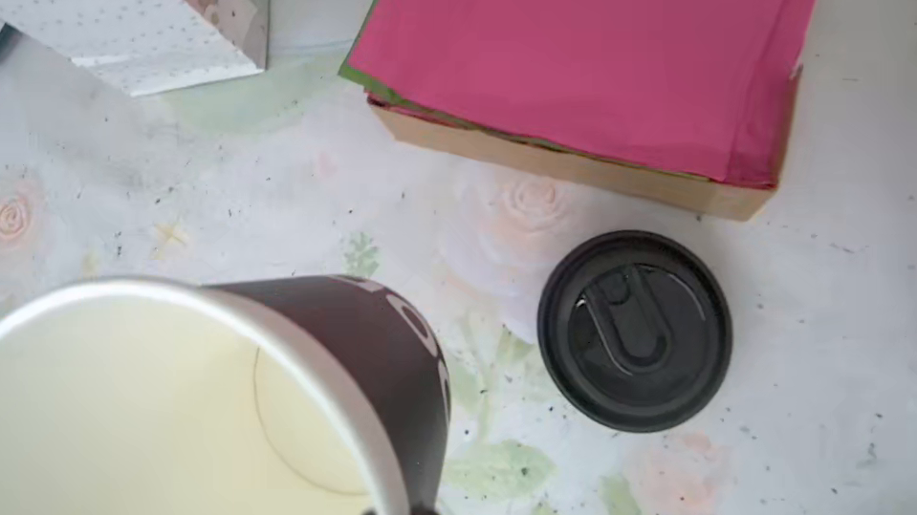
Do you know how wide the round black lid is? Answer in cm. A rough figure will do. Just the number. 9
